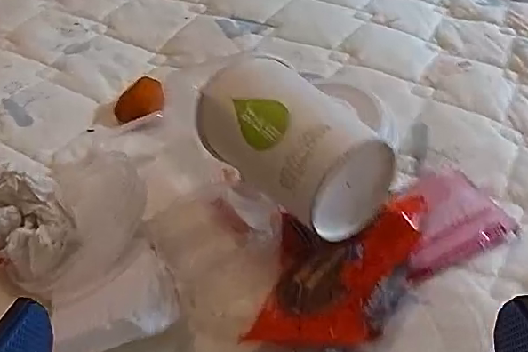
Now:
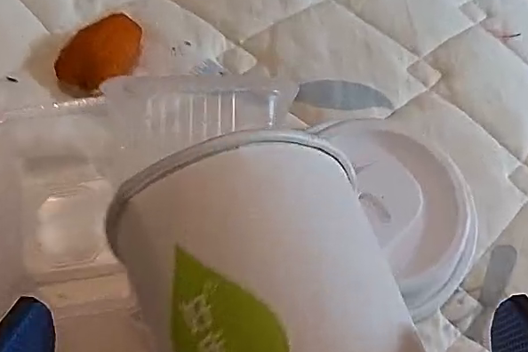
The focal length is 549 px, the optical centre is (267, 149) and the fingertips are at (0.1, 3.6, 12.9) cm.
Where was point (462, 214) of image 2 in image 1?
[384, 116]
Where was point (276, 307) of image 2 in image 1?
[278, 100]
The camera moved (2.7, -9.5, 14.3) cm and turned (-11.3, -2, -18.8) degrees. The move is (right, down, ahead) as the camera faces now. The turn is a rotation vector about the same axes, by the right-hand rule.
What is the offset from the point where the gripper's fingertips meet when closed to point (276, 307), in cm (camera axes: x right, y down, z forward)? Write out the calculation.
Same point in image 1: (278, 100)
Lens distortion: small
With the camera's turn undone = (278, 100) rotated by (11.3, 2, 18.8) degrees = (332, -1)
Parallax in y = -1 - 307 = -308 px
Pixels from centre = -1 - 149 = -150 px
Depth = (focal length * move down - pixels from centre * move ahead) / parallax = (549 * (-9.5) - (-150) * 14.3) / (-308) = (-5215.5 - (-2145)) / (-308) = -3070.5 / (-308) = 10.0 cm
Right of the camera = (x - centre x) * depth / focal length = (276 - 267) * 10.0 / 549 = 0.2 cm
Down from the camera = (y - centre y) * depth / focal length = (307 - 149) * 10.0 / 549 = 2.9 cm
Offset = (right, down, depth) - fingertips = (0.2, 2.9, 10.0) - (0.1, 3.6, 12.9) = (0.1, -0.7, -2.9) cm
Between the fingers? maybe
